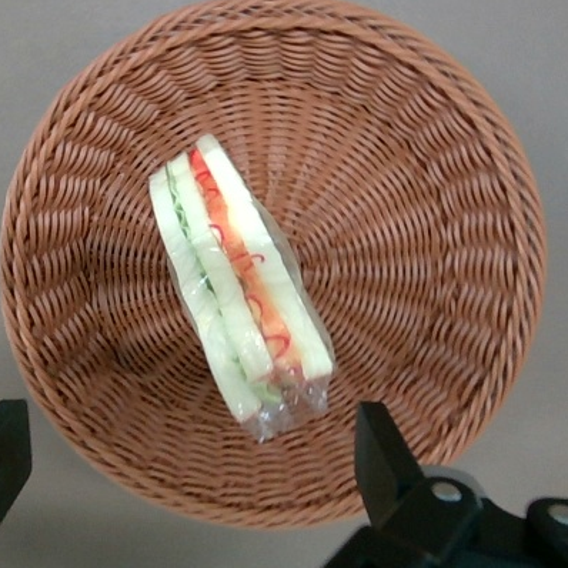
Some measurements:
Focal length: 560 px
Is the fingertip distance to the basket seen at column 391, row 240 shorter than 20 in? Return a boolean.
true
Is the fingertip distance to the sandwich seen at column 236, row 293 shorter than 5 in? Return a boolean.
true
